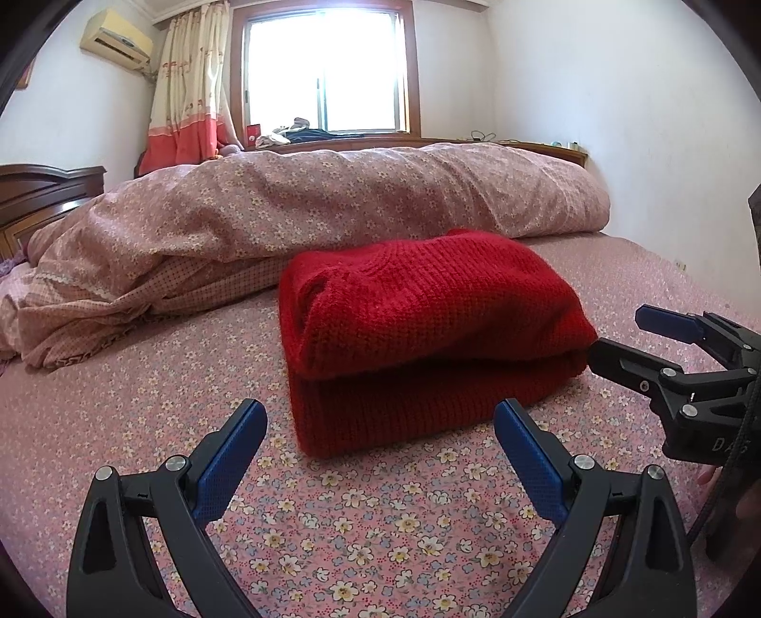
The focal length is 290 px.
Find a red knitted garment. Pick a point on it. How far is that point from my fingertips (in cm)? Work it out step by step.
Where the fingertips would meet: pixel (380, 395), depth ~ 13.1 cm
Red knitted garment: pixel (405, 340), depth ~ 13.4 cm
Forward = object depth - fingertip depth = 13.4 - 13.1 = 0.3 cm
Right of the fingertips ~ 1.2 cm
Down from the fingertips ~ -2.5 cm
Distance = sqrt(forward**2 + right**2 + down**2) = sqrt(0.3**2 + 1.2**2 + (-2.5)**2) = 2.8 cm
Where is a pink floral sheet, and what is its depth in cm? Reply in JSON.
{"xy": [432, 526], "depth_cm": 11.8}
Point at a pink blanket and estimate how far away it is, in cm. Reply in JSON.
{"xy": [183, 239], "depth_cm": 26.4}
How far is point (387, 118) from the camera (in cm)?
212.3
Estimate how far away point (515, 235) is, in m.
0.448
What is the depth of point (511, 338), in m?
0.166
